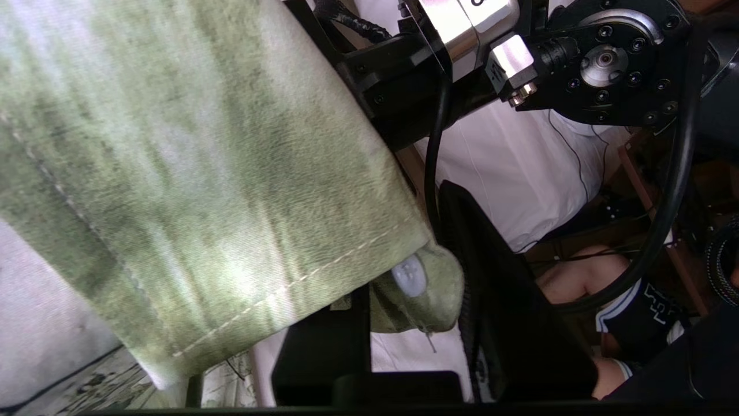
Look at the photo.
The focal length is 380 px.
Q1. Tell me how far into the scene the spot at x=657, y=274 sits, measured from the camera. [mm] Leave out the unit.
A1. 1043

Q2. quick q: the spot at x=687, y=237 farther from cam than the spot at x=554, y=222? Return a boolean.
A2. False

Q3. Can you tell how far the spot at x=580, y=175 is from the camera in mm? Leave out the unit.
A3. 1045

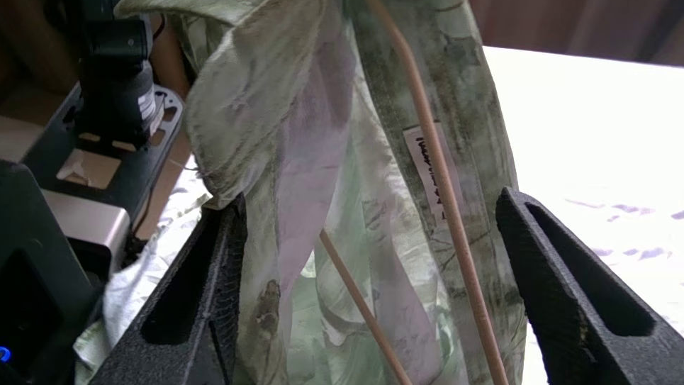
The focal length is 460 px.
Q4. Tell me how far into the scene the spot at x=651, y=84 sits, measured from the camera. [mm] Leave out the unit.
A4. 740

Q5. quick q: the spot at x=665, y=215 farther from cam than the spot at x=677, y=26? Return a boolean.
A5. False

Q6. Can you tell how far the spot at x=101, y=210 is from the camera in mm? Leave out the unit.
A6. 546

